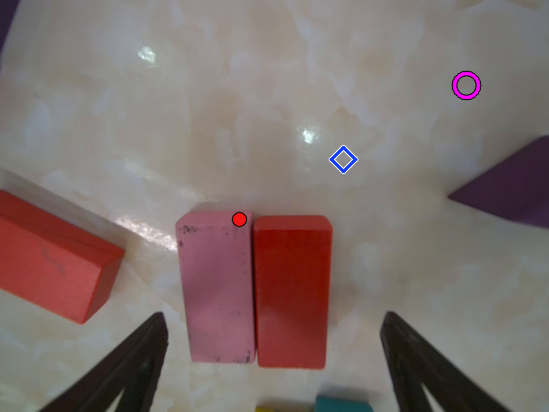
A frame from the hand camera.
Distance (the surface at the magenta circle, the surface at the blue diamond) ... 53 millimetres
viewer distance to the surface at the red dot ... 88 millimetres
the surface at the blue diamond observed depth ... 95 millimetres
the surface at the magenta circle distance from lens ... 88 millimetres
